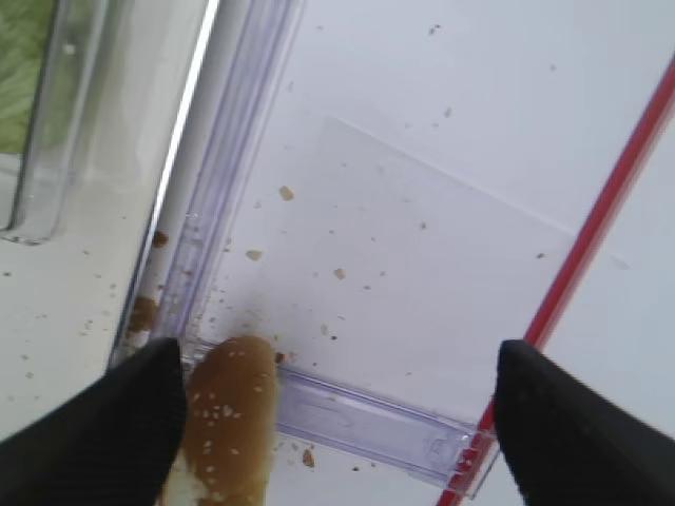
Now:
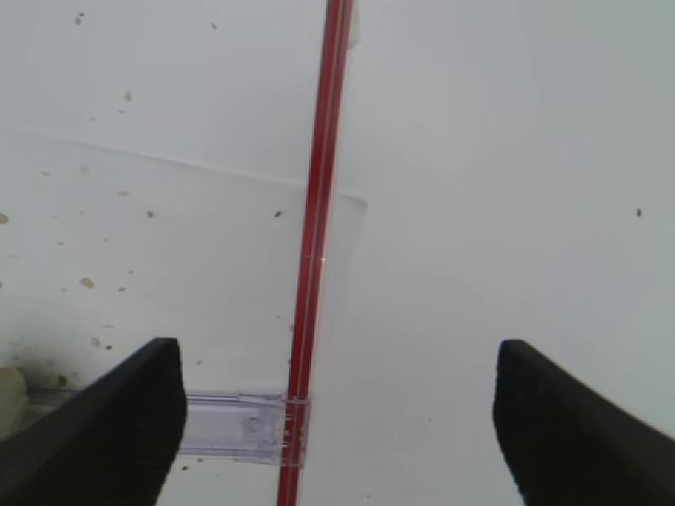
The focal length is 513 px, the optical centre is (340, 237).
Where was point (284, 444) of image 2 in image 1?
[458, 471]
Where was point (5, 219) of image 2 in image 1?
[290, 196]
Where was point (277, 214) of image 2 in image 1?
[539, 256]
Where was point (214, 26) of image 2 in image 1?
[553, 69]
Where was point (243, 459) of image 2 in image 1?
[414, 475]
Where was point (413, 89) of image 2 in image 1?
out of view
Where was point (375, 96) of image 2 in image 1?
out of view
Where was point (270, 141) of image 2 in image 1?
[560, 186]
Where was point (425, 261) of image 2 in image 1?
[659, 335]
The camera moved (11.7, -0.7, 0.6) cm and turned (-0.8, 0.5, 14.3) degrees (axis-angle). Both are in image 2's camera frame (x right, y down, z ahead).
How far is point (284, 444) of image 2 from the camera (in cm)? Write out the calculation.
Match in image 1: (458, 471)
Lens distortion: small
Without the rotation = (458, 471) rotated by (0.8, -0.5, -14.3) degrees = (505, 426)
Disparity in x = 505 − 284 = 221 px
Pixels from centre = 505 − 340 = 165 px
Depth = (focal length × move right − pixels from centre × move ahead) / disparity = (513 × 11.7 − 165 × 0.6) / 221 = (6002.1 − 99) / 221 = 5903.1 / 221 = 26.7 cm
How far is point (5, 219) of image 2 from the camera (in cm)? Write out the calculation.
Match in image 1: (290, 196)
Lens distortion: small
Without the rotation = (290, 196) rotated by (0.8, -0.5, -14.3) degrees = (276, 203)
Disparity in x = 276 − 5 = 271 px
Pixels from centre = 276 − 340 = -64 px
Depth = (focal length × move right − pixels from centre × move ahead) / disparity = (513 × 11.7 − (-64) × 0.6) / 271 = (6002.1 − (-38.4)) / 271 = 6040.5 / 271 = 22.3 cm
